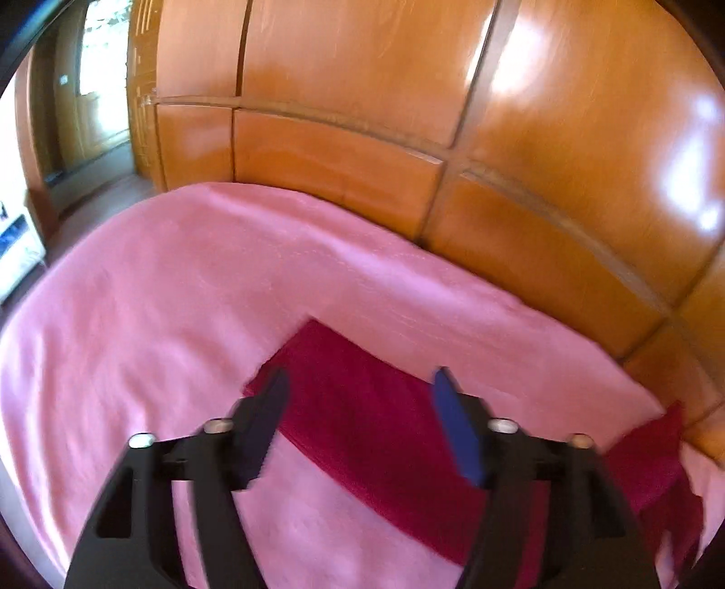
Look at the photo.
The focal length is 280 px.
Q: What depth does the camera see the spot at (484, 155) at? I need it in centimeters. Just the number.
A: 28.8
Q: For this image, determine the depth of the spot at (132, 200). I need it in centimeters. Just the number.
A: 115.6
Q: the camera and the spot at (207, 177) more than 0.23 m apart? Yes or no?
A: yes
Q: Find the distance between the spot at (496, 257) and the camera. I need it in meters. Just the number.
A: 0.363
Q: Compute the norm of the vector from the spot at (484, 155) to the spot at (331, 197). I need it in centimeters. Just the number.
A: 24.1
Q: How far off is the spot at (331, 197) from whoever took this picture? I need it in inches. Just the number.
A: 16.6
